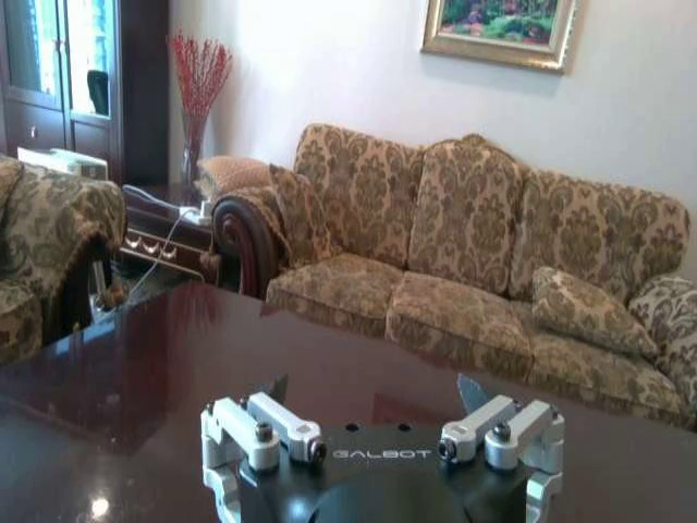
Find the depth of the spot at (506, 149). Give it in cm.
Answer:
Roughly 211.3 centimetres.
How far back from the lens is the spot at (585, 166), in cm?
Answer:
Roughly 201.5 centimetres.
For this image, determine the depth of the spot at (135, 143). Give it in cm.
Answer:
Roughly 241.9 centimetres.
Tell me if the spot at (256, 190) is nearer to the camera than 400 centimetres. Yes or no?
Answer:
Yes.
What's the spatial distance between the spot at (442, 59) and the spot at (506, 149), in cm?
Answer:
Roughly 56.6 centimetres.
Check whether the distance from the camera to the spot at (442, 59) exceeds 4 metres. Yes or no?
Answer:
No.
